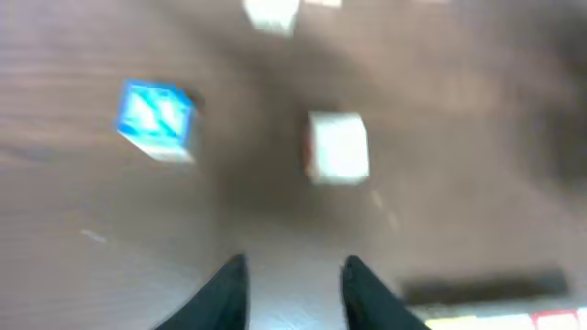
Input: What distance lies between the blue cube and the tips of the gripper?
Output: 4.5 in.
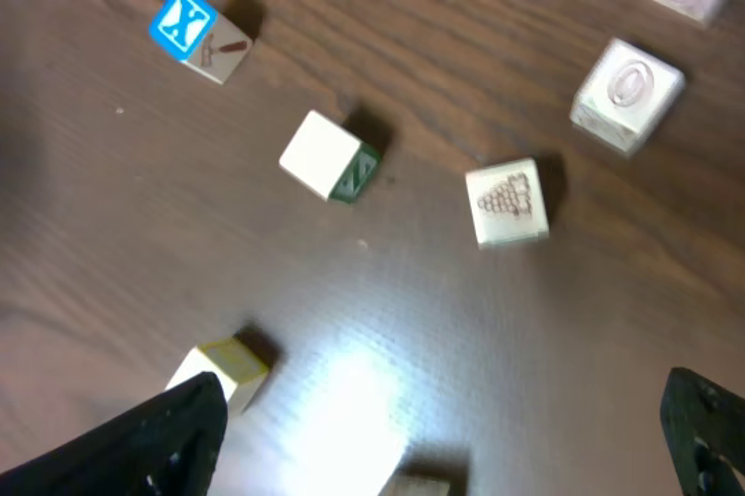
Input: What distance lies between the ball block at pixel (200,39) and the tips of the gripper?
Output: 8.6 in.
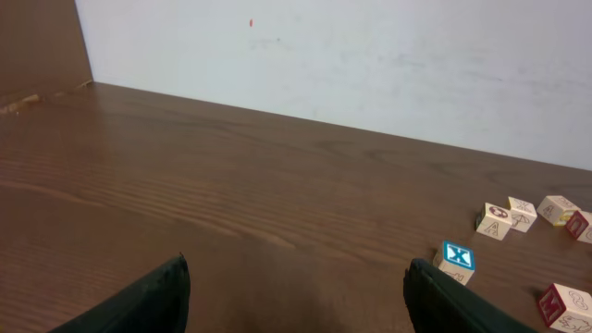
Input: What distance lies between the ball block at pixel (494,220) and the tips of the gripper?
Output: 14.2 in.
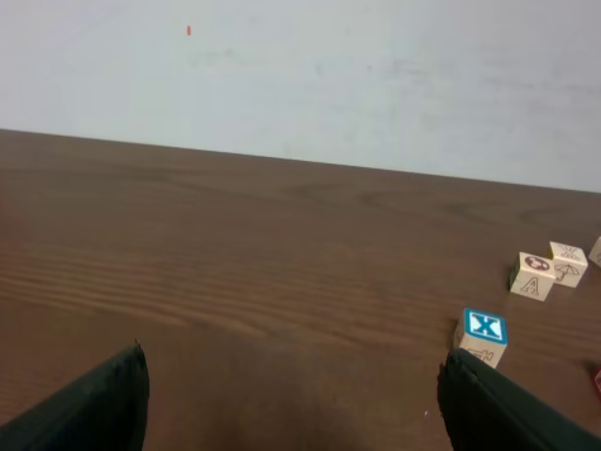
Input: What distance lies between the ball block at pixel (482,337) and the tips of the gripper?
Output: 9.6 in.
